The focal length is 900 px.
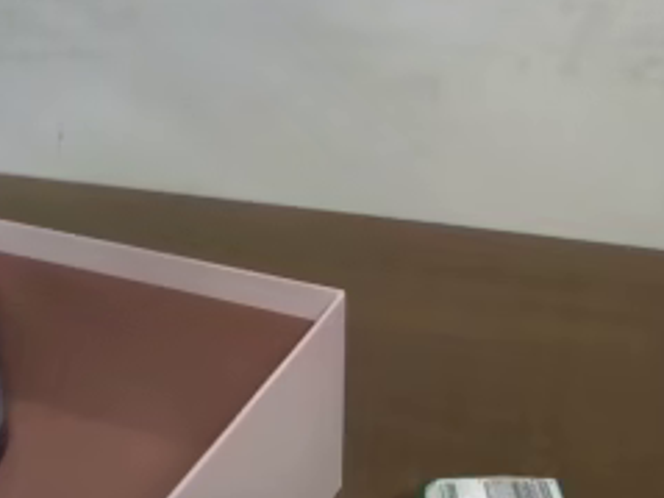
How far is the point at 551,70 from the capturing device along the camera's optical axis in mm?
577

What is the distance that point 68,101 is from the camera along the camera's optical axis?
670mm

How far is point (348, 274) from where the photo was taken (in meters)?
0.561

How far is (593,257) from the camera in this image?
0.590 meters

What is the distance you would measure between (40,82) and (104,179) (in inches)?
3.12

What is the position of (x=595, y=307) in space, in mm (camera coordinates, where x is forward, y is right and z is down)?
(527, 159, 35)

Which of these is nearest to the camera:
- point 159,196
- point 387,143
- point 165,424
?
point 165,424

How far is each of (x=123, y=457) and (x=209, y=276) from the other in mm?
97

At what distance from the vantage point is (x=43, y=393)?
1.342ft

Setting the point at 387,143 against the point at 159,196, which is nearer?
the point at 387,143

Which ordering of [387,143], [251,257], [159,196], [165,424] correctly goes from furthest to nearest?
[159,196]
[387,143]
[251,257]
[165,424]

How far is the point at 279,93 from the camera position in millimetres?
629

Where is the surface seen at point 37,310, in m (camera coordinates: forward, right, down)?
(0.385, -0.120, 0.026)

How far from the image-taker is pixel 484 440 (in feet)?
1.336

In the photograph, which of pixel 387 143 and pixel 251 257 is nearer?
pixel 251 257

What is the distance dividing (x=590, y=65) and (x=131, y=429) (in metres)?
0.360

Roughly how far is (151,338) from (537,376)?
0.198 metres

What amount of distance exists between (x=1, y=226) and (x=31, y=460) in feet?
0.326

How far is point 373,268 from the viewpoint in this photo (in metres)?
0.570

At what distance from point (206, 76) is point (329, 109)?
0.286 ft

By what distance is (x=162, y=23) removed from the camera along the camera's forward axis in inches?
24.74

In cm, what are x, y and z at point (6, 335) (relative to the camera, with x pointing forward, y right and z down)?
(39.9, -13.7, 3.8)
